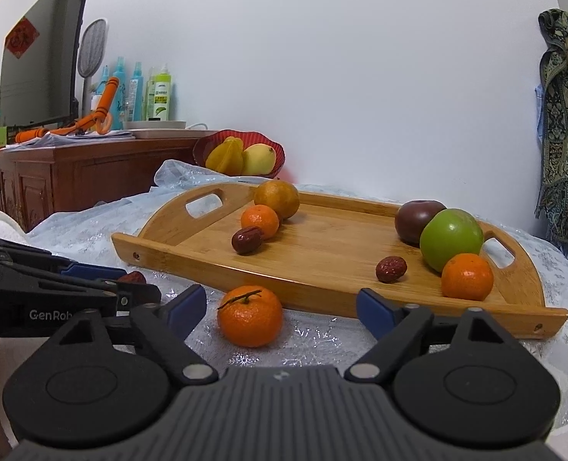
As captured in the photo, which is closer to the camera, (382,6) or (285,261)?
(285,261)

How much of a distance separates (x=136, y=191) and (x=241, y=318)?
485 millimetres

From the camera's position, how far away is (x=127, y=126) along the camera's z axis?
0.579m

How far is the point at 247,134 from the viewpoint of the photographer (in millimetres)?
740

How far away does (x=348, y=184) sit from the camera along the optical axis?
736 mm

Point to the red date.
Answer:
[132,277]

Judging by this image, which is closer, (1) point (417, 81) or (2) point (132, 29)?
(1) point (417, 81)

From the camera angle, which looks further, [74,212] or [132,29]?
[132,29]

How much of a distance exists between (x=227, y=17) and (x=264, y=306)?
0.904 m

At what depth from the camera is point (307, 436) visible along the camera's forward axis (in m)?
0.040

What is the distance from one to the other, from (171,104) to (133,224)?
2.283 feet

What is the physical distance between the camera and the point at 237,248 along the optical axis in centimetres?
24.2

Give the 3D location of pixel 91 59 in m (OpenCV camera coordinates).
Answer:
(-0.707, -0.619, 0.730)

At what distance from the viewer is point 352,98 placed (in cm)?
66.7

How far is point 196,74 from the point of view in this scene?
0.791 metres

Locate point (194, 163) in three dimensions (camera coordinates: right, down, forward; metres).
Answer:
(-0.224, -0.165, 0.676)

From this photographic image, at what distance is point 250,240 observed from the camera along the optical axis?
0.796 ft

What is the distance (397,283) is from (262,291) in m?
0.113
